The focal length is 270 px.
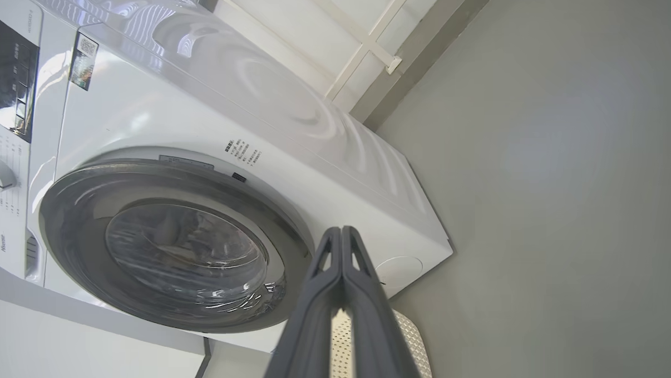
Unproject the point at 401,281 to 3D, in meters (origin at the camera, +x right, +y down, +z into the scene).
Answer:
(0.143, 0.200, 0.586)

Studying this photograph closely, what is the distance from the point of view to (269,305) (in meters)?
0.55

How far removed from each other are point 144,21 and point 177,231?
1.160 feet

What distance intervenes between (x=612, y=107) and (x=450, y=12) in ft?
2.35

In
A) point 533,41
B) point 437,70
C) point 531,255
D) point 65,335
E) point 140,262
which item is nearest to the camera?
point 531,255

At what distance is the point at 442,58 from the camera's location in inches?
39.81

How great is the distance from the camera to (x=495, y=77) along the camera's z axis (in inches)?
28.27

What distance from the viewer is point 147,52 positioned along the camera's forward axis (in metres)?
0.34

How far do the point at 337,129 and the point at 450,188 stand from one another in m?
0.31

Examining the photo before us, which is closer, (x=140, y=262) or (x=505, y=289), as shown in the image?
(x=505, y=289)

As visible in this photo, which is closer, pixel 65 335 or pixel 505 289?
pixel 505 289

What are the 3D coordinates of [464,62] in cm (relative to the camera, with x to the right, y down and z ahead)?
(41.8, -41.2, 88.1)

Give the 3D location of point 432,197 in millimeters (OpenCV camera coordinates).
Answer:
(248, 22, 704)

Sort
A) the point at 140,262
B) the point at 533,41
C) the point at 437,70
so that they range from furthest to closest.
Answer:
the point at 437,70
the point at 533,41
the point at 140,262

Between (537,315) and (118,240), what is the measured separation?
0.71 metres

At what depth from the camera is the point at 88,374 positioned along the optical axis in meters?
1.40

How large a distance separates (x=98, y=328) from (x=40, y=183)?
59.50 inches

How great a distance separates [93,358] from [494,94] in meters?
2.20

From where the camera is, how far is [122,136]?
0.36m

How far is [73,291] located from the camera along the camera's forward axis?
0.52m

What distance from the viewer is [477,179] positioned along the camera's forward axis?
610mm

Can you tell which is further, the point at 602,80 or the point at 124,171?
the point at 602,80

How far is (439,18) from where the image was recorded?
1.00 metres
